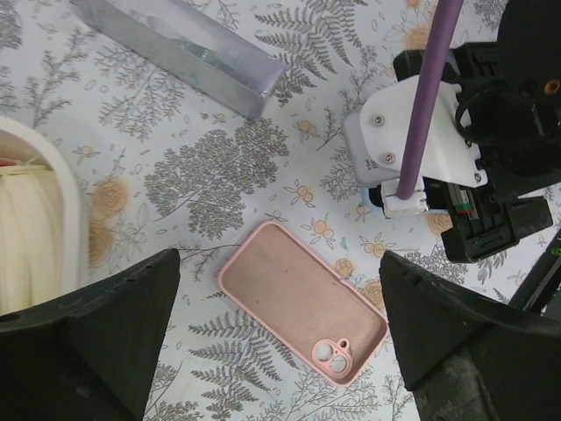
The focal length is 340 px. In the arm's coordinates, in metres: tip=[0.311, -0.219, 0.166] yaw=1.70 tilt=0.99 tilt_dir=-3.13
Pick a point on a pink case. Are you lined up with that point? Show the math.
Pink case: at (273, 276)
Spot straight below the gripper: (249, 254)
Gap right in the picture ≈ 0.022 m
Gap up in the picture ≈ -0.019 m
Picture right, in the arm's axes = (cos(yaw), sin(yaw)) = (cos(1.70), sin(1.70)) = (-0.129, 0.992)
Picture up, in the arm's axes = (-sin(yaw), cos(yaw)) = (-0.992, -0.129)
Move = gap right * picture right + gap up * picture up = 0.022 * (-0.129, 0.992) + (-0.019) * (-0.992, -0.129) = (0.016, 0.024) m
Goal = tip + move = (0.311, -0.219) + (0.016, 0.024) = (0.327, -0.195) m
Length of the move = sqrt(0.016^2 + 0.024^2) = 0.029 m
Lined up (within 0.02 m)? 0.029 >= 0.02, so no
